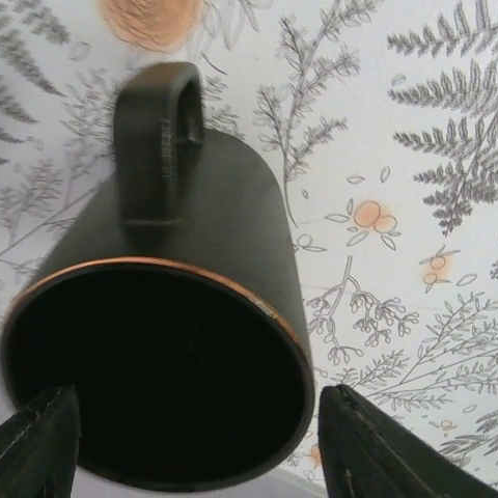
If a horizontal line swept down the image from its top edge, which would it touch first, the handle @ (x=158, y=113) or the black mug @ (x=158, y=319)?
A: the black mug B: the handle
B

If the two were slid sideways, each keeping its distance from the camera, until they overlapped in the picture, which of the black mug @ (x=158, y=319) or the handle @ (x=158, y=113) would be on top?
A: the handle B: the black mug
A

Which half of the picture would contain the black mug @ (x=158, y=319), right or left, after a flip that keeps the top and bottom edges where they are?
A: right B: left
A

If two balls were rolled at equal speed straight from the camera, one to the black mug @ (x=158, y=319) and one to the handle @ (x=158, y=113), which object would be hit later, the black mug @ (x=158, y=319) or the handle @ (x=158, y=113)?
A: the black mug B: the handle
A

